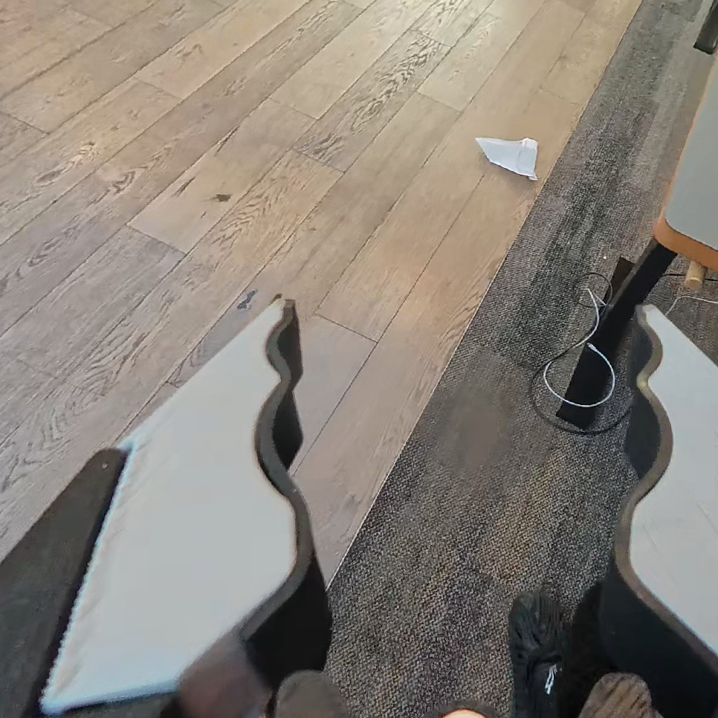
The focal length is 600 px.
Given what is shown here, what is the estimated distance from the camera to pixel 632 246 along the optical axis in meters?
1.620

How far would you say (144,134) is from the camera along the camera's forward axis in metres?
1.727

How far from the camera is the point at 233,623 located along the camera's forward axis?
0.227 feet

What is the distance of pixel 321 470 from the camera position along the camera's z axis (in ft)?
4.105

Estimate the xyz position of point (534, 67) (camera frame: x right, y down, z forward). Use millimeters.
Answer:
(647, -1025, 2041)

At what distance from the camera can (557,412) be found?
1323mm

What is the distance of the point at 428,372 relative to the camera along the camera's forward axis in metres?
1.378

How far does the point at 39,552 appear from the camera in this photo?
8.3cm

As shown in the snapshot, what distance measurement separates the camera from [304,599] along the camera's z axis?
0.072 meters

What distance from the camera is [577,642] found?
97.9cm
